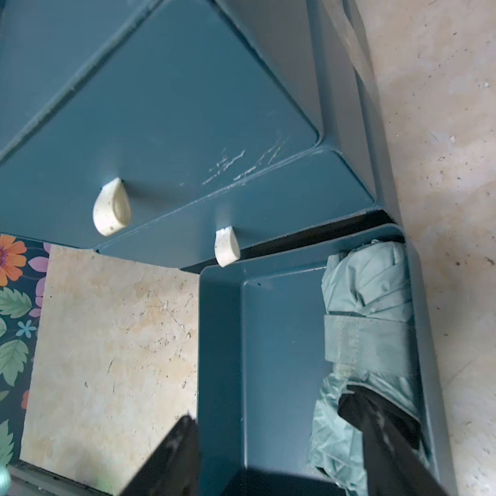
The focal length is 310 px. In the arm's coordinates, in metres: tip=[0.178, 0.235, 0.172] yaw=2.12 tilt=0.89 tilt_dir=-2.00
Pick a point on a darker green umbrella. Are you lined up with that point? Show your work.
Darker green umbrella: at (370, 294)
Going straight down, the gripper lands at: (375, 389)
Gap right in the picture ≈ 0.000 m
Gap up in the picture ≈ 0.053 m
Picture right, in the arm's axes = (cos(yaw), sin(yaw)) = (cos(2.12), sin(2.12)) = (-0.522, 0.853)
Picture up, in the arm's axes = (-sin(yaw), cos(yaw)) = (-0.853, -0.522)
Move = gap right × picture right + gap up × picture up = 0.000 × (-0.522, 0.853) + 0.053 × (-0.853, -0.522) = (-0.045, -0.028) m
Target = tip + move = (0.178, 0.235) + (-0.045, -0.028) = (0.133, 0.207) m
Distance to move = √((-0.045)² + (-0.028)²) = 0.053 m
Lined up (within 0.02 m)? 0.053 ≥ 0.02, so no
